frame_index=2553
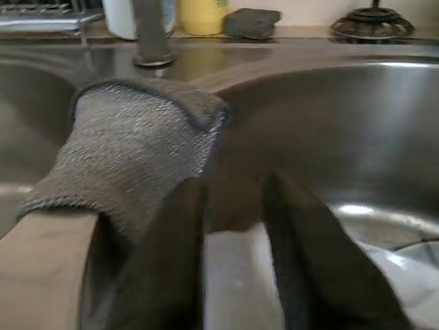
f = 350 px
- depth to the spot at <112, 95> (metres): 0.234
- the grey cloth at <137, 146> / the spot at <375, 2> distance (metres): 0.282
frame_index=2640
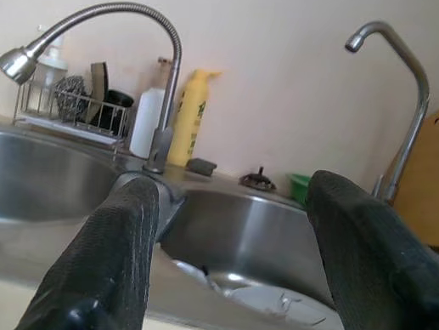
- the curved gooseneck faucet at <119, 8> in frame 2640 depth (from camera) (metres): 0.494
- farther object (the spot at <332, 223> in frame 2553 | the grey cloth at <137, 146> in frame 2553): grey cloth at <137, 146> in frame 2553
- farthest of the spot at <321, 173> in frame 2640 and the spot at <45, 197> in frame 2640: spot at <45, 197> in frame 2640
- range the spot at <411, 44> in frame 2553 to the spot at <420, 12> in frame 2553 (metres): 0.058
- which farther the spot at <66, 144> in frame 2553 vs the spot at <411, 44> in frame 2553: spot at <411, 44> in frame 2553
